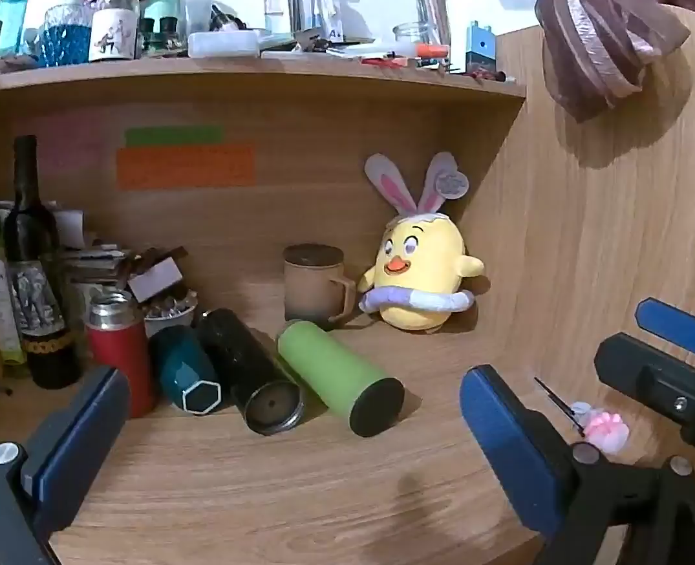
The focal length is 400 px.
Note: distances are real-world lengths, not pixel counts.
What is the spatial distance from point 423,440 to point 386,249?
317 millimetres

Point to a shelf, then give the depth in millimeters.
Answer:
(232,74), 338 millimeters

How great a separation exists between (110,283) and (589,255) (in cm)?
58.2

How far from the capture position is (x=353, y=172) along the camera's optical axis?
63.1cm

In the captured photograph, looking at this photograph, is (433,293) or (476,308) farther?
(476,308)

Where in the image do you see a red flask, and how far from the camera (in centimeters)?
[122, 349], 33.1 centimeters

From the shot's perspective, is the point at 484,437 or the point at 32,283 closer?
the point at 484,437

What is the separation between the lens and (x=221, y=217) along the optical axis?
0.575m

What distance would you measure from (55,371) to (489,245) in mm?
611

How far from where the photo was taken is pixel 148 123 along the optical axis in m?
0.489

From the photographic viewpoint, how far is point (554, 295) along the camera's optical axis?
1.492 ft

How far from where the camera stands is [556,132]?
0.413m

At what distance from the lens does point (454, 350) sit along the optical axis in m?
0.563

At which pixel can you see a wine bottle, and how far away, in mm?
(35,258), 324 mm

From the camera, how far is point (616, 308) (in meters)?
0.364

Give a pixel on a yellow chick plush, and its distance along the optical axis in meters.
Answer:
(419,271), 0.558 meters

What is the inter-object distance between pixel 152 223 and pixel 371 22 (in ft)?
1.633

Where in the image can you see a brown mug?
(314,284)

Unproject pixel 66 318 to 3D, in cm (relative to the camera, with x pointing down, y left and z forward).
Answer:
(4.7, 32.2, 37.4)

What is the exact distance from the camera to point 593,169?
0.372 meters

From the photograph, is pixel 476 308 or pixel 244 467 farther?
pixel 476 308

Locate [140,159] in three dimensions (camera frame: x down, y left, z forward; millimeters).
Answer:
(-179, 299, 502)

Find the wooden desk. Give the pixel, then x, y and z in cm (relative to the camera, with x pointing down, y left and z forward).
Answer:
[232,498], at (18.1, 8.9, 28.4)
